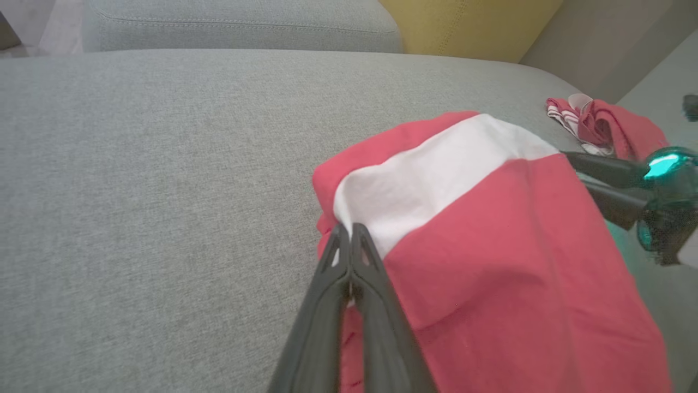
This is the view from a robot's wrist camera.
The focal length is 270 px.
Who is nearer to the camera, the spot at (578,148) or the spot at (89,316)?
Answer:
the spot at (89,316)
What is the depth value of the spot at (246,320)?
Answer:
132 millimetres
What's the as-the-crow-flies distance from the spot at (188,338) to the spot at (89,316)?
Answer:
46 millimetres
What's the distance to the spot at (151,178) from the camera position?
Answer:
161 millimetres
